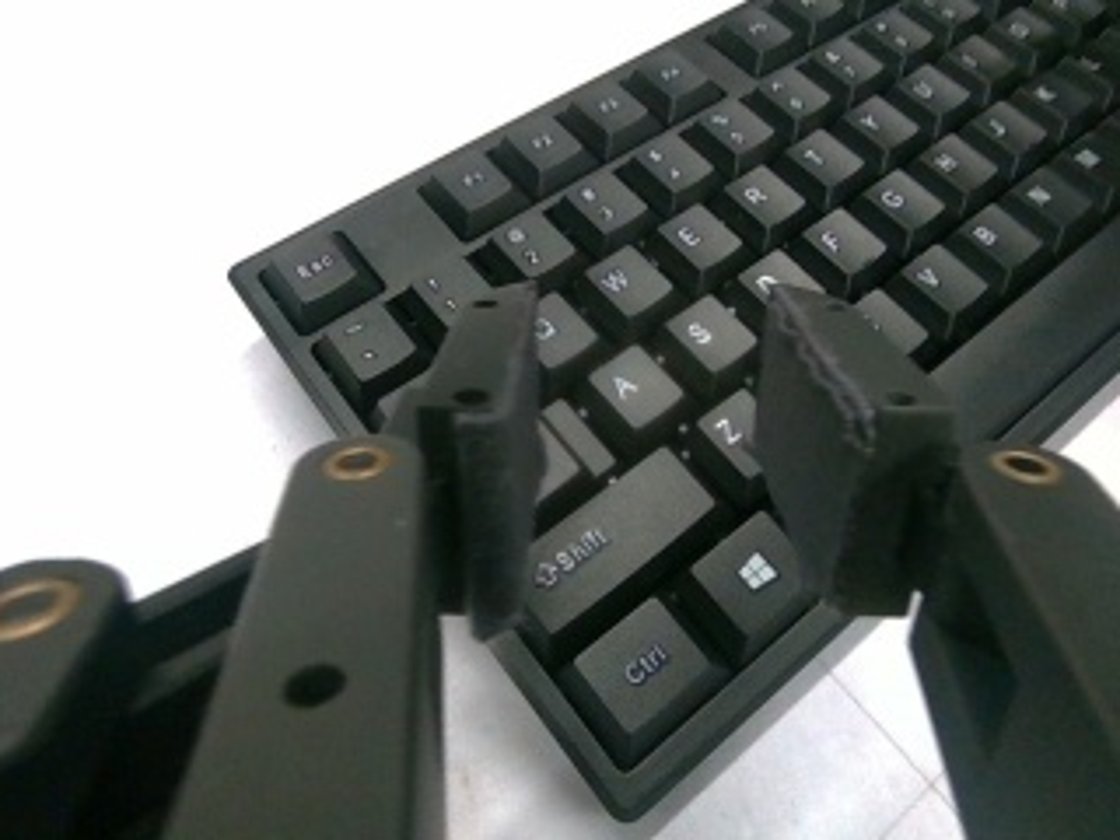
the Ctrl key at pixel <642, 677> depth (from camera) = 12 cm
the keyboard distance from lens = 17 cm
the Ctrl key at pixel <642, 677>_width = 2 cm
